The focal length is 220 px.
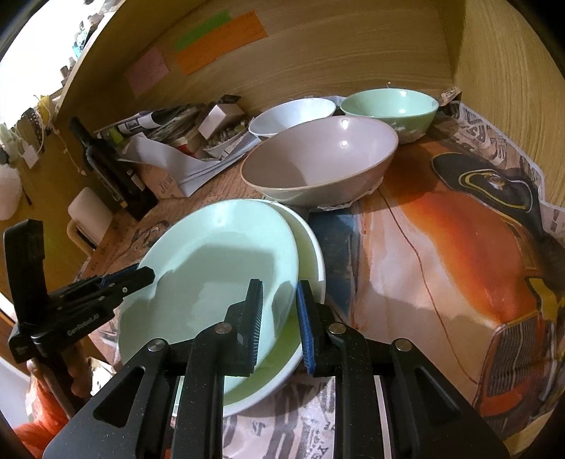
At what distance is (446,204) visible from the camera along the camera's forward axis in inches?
5.71

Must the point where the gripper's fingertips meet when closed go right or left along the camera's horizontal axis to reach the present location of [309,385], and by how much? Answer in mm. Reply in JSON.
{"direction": "right", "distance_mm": 19}

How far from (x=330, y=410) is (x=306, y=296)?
7.1 centimetres

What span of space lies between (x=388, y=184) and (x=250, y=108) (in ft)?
1.098

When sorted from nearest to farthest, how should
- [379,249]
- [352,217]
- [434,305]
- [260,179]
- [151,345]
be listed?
1. [151,345]
2. [434,305]
3. [379,249]
4. [352,217]
5. [260,179]

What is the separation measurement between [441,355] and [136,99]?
71.6 centimetres

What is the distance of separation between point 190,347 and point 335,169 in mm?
234

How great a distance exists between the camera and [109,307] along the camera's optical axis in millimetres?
134

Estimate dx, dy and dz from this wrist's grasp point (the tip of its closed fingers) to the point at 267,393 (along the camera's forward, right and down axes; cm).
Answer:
(-3.7, -0.6, 4.7)

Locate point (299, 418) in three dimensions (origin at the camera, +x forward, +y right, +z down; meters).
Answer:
(0.094, 0.014, 0.108)

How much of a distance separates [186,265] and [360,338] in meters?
0.177

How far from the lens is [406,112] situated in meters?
0.253

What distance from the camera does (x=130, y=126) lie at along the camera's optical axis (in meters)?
0.337

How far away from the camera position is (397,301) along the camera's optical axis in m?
0.119

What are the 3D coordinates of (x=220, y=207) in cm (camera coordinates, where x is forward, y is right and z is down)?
(20.7, -5.4, -2.5)

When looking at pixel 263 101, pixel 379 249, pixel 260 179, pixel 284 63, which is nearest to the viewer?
pixel 379 249

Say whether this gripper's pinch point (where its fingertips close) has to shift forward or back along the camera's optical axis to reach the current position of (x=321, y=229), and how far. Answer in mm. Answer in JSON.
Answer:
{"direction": "forward", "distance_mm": 60}

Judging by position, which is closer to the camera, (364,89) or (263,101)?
(364,89)

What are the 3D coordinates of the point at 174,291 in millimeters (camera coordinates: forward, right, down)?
(179, -92, 52)

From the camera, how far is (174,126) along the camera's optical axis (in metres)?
0.348

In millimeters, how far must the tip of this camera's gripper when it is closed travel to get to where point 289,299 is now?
9

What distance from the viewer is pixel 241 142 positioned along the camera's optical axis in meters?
0.366

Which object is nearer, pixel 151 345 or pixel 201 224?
pixel 151 345

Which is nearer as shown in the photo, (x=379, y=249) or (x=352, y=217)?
(x=379, y=249)

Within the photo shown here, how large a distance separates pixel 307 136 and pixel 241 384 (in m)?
0.259

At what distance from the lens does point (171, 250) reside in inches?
8.44

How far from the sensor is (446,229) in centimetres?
13.0
